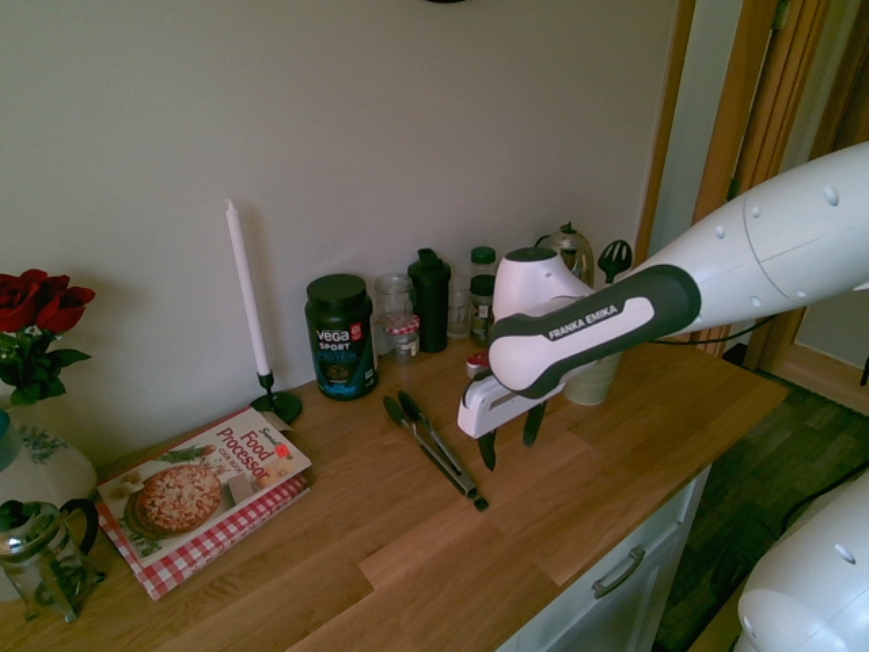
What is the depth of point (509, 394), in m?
0.780
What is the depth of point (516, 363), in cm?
60.0
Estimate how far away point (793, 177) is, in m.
0.423
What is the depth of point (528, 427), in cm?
88.1
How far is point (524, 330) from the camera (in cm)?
59.2
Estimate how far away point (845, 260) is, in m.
0.401
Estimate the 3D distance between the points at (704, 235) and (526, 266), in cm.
23.5
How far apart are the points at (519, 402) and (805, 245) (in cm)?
45.4
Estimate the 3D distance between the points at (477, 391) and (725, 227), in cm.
38.0
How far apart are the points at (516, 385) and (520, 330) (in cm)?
6.4
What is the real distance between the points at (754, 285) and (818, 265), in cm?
4.9
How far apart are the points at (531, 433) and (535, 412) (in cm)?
4.6
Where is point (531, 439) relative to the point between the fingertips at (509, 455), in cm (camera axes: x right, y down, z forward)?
3.6, -2.5, 0.7
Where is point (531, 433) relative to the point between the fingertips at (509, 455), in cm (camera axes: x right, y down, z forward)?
3.6, -3.4, 0.3
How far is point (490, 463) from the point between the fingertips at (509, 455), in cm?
5.3
